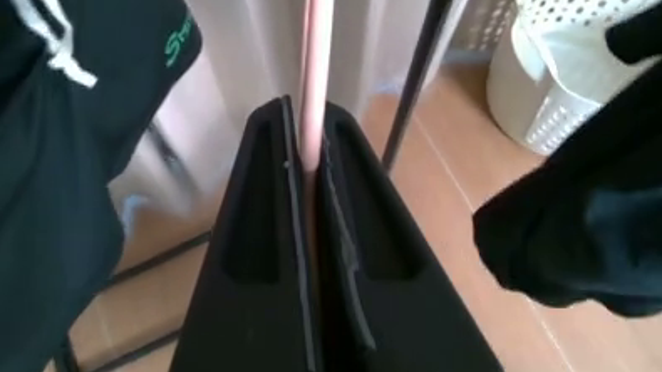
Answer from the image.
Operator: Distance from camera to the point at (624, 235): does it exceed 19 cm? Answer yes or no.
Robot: yes
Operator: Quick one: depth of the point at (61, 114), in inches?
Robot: roughly 17 in
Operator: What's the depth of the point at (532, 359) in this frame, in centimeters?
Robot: roughly 116 cm
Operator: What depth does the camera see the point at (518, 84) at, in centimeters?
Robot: roughly 110 cm
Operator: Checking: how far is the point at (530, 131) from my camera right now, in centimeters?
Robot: roughly 119 cm
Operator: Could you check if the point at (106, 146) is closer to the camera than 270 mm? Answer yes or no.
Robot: no
